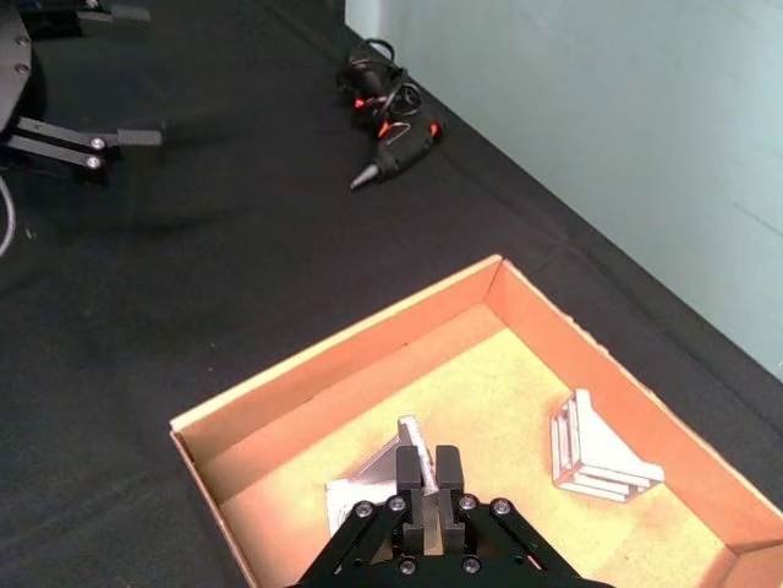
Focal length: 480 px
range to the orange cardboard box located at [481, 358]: 28.9 centimeters
